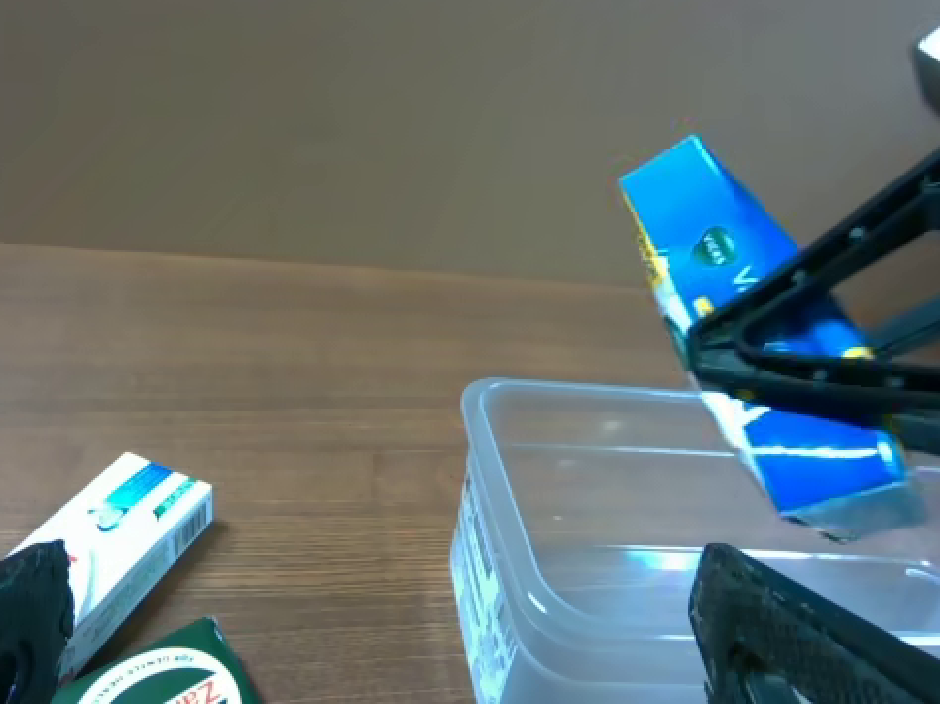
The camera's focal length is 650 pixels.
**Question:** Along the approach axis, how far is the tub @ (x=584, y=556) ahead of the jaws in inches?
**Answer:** Approx. 7.1 inches.

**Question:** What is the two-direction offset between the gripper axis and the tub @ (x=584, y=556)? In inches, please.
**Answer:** 4.0 inches to the right and 6.7 inches down.

